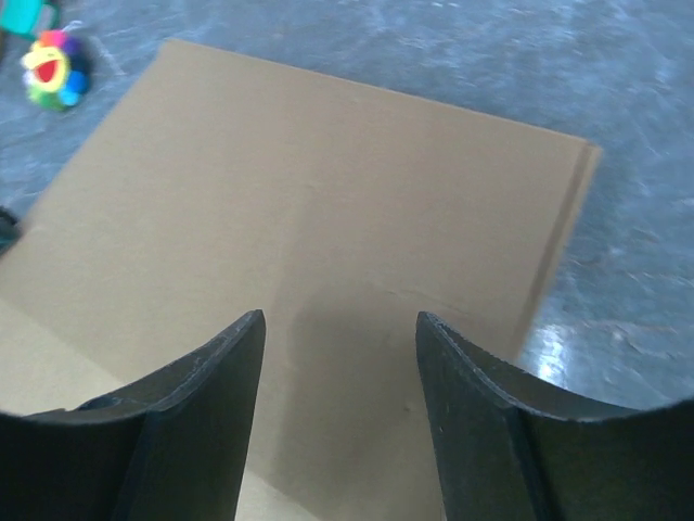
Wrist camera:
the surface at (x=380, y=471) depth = 14.9 cm.
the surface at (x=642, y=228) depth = 22.4 cm.
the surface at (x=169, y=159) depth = 22.4 cm.
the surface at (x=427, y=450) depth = 14.8 cm.
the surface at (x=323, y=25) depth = 30.2 cm.
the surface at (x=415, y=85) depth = 27.5 cm.
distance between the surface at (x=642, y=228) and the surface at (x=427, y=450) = 17.2 cm.
